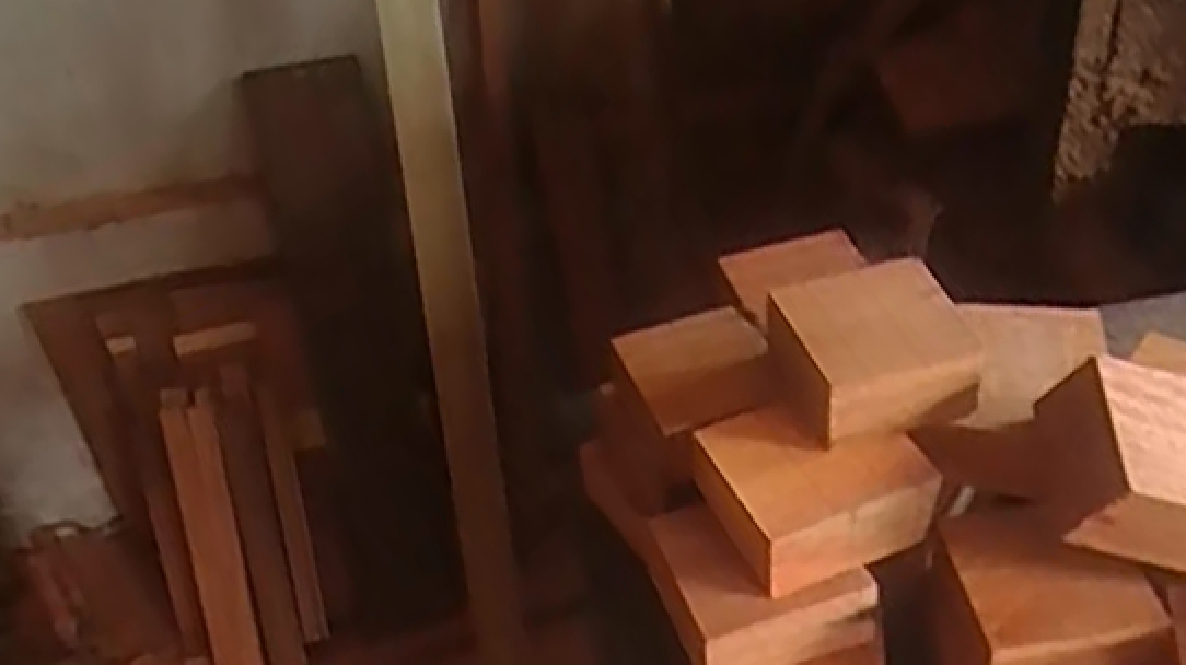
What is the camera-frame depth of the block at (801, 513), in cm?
40.2
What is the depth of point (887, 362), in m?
0.395
